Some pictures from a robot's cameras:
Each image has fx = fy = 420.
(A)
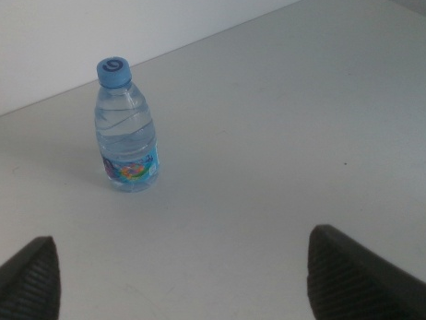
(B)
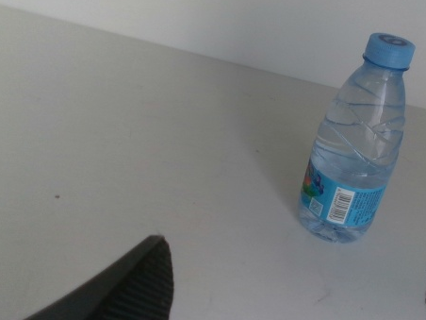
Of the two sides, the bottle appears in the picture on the right.
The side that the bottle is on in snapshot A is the left.
